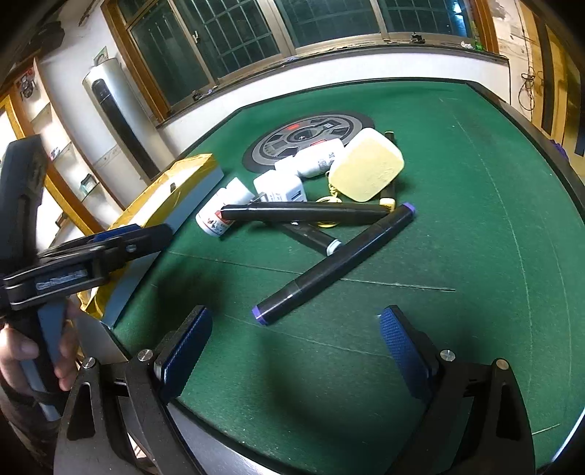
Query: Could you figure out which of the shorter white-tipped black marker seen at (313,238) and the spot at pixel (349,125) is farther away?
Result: the spot at pixel (349,125)
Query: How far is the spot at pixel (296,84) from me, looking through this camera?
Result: ~45.5 inches
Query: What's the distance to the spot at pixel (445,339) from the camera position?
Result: ~4.2 inches
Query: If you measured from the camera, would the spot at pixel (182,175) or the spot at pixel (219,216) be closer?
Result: the spot at pixel (219,216)
